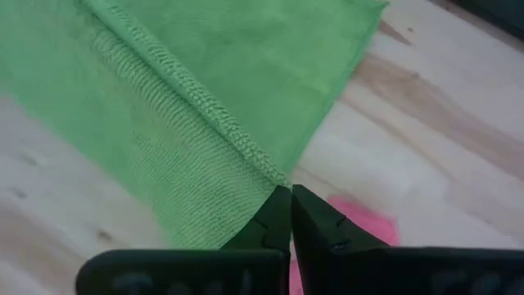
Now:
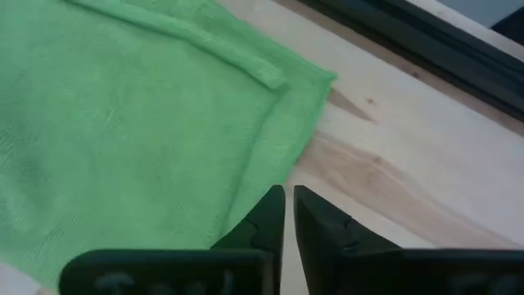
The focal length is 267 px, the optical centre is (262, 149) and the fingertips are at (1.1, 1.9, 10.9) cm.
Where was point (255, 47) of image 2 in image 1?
out of view
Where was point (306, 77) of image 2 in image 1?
[362, 6]
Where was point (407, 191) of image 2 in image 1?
[439, 102]
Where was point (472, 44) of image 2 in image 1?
out of view
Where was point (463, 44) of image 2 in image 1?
out of view
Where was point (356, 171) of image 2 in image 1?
[397, 84]
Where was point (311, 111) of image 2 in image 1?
[363, 35]
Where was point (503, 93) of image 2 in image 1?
out of view
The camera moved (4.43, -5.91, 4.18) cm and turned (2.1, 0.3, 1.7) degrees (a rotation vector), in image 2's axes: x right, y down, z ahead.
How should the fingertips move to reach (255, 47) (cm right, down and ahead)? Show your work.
In image 1: out of view, so can't triangulate
Depth by eye ≈ 17.3 cm
Right of the camera = (x - centre x) × depth / focal length = (255 - 262) × 17.3 / 267 = -0.5 cm
Down from the camera = (y - centre y) × depth / focal length = (47 - 149) × 17.3 / 267 = -6.6 cm
Offset = (right, down, depth) - fingertips = (-0.5, -6.6, 17.3) - (1.1, 1.9, 10.9) = (-1.6, -8.5, 6.4) cm
Would closing now pinch that exact spot? no
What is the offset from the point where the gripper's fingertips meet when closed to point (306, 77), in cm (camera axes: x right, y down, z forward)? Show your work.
In image 1: (362, 6)
Lens distortion: small
Without the rotation = (362, 6) rotated by (-2.1, -0.3, -1.7) degrees = (354, 16)
Disparity in y = 16 - 77 = -61 px
Pixels from centre = 16 - 149 = -133 px
Depth = (focal length × move down - pixels from centre × move ahead) / disparity = (267 × (-5.91) - (-133) × 4.18) / (-61) = (-1577.97 - (-555.94)) / (-61) = -1022.03 / (-61) = 16.8 cm
Right of the camera = (x - centre x) × depth / focal length = (306 - 262) × 16.8 / 267 = 2.8 cm
Down from the camera = (y - centre y) × depth / focal length = (77 - 149) × 16.8 / 267 = -4.5 cm
Offset = (right, down, depth) - fingertips = (2.8, -4.5, 16.8) - (1.1, 1.9, 10.9) = (1.7, -6.4, 5.9) cm
Would closing now pinch that exact spot? no
